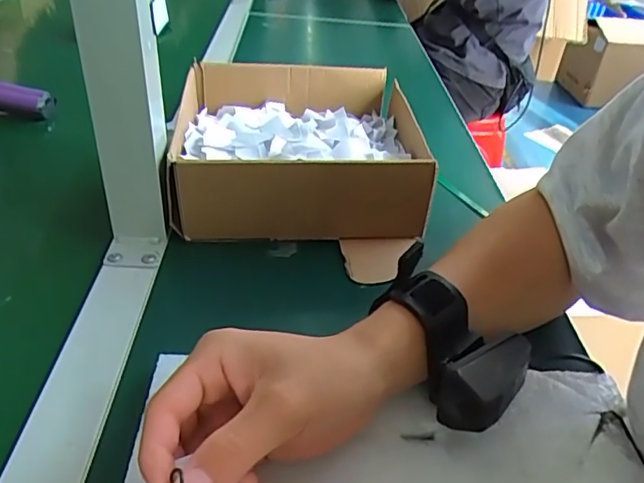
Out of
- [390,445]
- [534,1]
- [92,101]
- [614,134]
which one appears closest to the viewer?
[390,445]

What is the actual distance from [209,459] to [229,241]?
23.5 centimetres

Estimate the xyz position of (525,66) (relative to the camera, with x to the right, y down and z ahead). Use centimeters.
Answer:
(51.0, -43.8, 138.8)

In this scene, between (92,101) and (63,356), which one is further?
(92,101)

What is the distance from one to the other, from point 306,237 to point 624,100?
0.24 metres

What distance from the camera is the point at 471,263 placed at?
34.8 cm

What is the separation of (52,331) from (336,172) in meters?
0.32

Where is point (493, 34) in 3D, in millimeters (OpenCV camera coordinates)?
(416, -503, 1347)

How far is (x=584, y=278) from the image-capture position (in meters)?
0.35

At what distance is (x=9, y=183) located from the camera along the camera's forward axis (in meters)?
0.66

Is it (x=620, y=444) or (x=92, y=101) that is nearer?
(x=620, y=444)

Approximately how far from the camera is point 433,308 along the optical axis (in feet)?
0.99

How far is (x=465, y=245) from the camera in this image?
1.205 feet

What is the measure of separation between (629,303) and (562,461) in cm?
12.4

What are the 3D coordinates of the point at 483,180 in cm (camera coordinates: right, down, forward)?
(16.0, -6.1, 55.0)

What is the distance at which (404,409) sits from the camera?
308 mm

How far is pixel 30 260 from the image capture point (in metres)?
0.50

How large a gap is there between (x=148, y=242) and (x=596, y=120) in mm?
323

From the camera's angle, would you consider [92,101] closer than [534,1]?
Yes

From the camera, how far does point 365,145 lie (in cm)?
47.9

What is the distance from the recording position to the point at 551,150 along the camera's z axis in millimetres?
2638

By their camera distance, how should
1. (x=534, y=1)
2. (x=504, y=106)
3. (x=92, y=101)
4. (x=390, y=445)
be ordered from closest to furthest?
1. (x=390, y=445)
2. (x=92, y=101)
3. (x=534, y=1)
4. (x=504, y=106)

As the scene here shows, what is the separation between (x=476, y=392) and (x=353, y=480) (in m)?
0.07
